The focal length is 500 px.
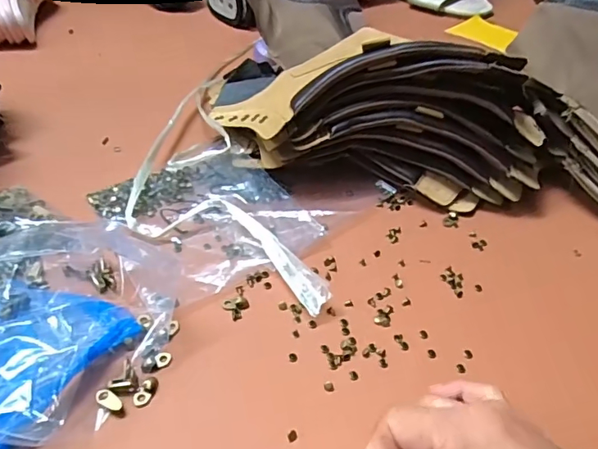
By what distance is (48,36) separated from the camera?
0.651 meters

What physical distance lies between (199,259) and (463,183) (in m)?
0.231

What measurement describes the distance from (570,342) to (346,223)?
0.181 meters

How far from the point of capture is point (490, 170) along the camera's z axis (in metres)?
0.420

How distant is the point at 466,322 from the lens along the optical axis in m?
0.344

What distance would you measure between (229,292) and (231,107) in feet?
0.686

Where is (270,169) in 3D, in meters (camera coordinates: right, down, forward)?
(-0.025, -0.049, 0.442)

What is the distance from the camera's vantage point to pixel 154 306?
0.331 metres

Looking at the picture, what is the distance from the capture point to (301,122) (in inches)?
15.73

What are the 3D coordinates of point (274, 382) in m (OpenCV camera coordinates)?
(-0.015, 0.097, 0.304)

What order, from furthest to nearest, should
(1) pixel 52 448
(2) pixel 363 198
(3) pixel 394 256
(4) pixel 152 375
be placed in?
(2) pixel 363 198, (3) pixel 394 256, (4) pixel 152 375, (1) pixel 52 448

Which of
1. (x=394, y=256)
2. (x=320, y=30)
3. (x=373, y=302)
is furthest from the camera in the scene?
(x=320, y=30)

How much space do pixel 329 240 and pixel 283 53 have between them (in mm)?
274

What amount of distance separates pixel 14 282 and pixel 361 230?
258 mm

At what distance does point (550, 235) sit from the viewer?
0.410m

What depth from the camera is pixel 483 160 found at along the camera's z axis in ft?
1.375

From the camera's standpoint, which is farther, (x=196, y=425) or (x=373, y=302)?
(x=373, y=302)

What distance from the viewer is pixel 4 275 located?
349mm

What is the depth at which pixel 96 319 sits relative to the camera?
32.7cm

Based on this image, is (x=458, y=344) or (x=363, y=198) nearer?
(x=458, y=344)

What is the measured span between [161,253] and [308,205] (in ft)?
0.407

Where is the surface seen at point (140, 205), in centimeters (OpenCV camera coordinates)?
(-13.3, -1.6, 41.6)

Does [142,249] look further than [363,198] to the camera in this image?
No
